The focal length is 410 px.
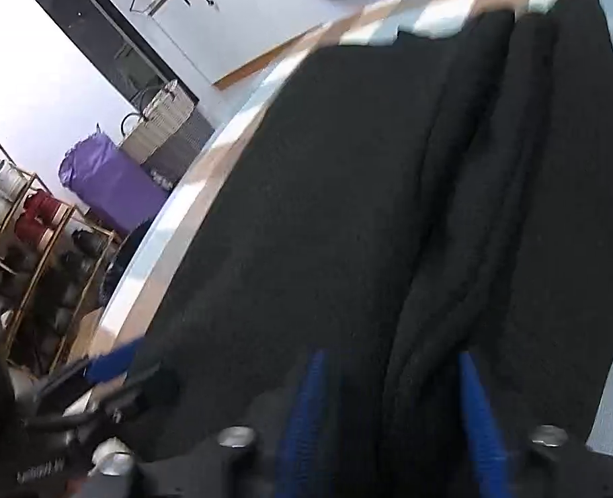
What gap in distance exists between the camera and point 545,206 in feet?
0.51

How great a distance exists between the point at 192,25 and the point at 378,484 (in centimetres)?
343.2

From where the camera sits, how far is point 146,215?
1890 millimetres

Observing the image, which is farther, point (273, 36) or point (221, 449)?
point (273, 36)

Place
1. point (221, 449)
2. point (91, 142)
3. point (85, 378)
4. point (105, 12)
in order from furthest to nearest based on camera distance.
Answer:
point (105, 12) > point (91, 142) > point (85, 378) > point (221, 449)

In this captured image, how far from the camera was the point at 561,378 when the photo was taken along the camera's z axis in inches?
4.77

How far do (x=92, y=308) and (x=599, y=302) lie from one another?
1.87m

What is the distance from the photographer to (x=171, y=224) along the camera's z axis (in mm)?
529

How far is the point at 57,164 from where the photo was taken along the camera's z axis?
1.83 m

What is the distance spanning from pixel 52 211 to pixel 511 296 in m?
1.93

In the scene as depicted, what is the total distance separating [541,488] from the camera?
0.195 feet

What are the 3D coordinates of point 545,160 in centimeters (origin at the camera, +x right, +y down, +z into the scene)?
(11.1, -4.3, 16.7)

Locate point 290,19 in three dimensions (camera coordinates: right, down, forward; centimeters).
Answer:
(-17.6, -155.5, 249.6)

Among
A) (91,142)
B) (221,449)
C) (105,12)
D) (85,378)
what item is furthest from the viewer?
(105,12)

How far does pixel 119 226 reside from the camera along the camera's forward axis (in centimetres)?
180.3

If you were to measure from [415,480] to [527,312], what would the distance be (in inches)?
3.00

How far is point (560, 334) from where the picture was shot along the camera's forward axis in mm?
129

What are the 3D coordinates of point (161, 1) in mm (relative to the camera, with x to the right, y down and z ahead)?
(-1262, -1949, 2731)

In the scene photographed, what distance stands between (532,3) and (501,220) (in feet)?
1.02

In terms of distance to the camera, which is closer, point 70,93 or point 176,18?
point 70,93

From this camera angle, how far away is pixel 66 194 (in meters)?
1.86

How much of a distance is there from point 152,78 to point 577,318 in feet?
11.53
